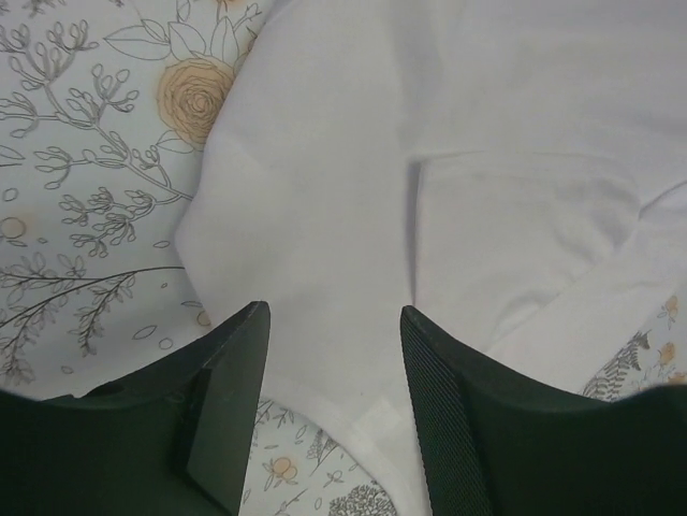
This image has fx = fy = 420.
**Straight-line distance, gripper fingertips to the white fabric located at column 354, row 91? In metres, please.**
0.126 metres.

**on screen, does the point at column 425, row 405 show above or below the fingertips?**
Below.

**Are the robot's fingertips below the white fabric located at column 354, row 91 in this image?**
Yes.

